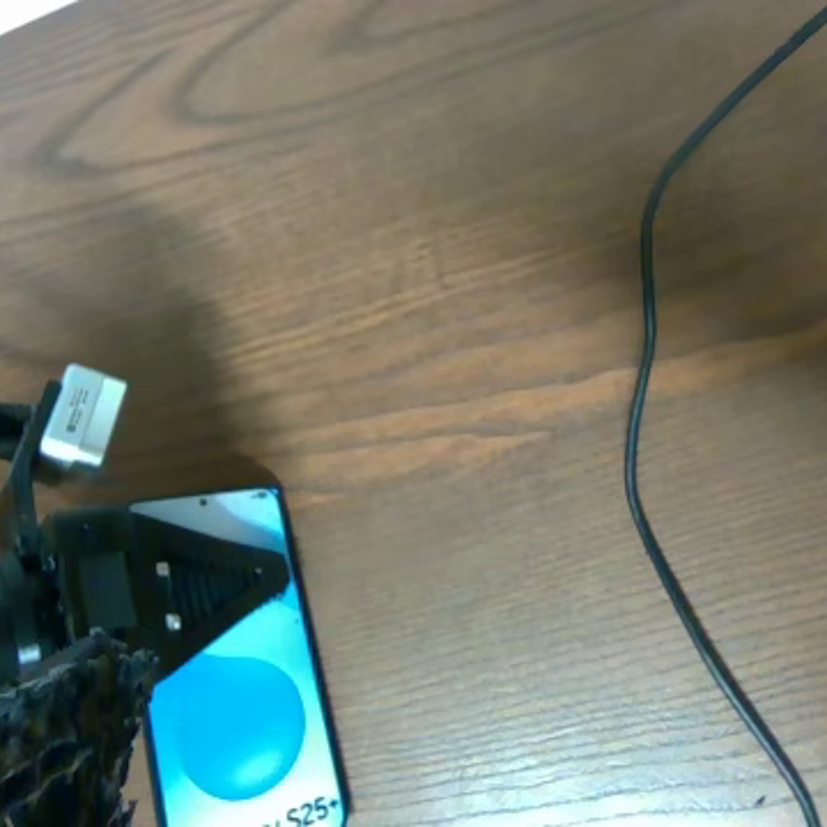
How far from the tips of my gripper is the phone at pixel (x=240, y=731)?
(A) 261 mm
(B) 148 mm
(A)
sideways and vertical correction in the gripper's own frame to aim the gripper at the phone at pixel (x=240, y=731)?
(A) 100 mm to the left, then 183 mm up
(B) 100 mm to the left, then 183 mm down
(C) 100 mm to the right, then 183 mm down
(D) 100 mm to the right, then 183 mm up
(B)
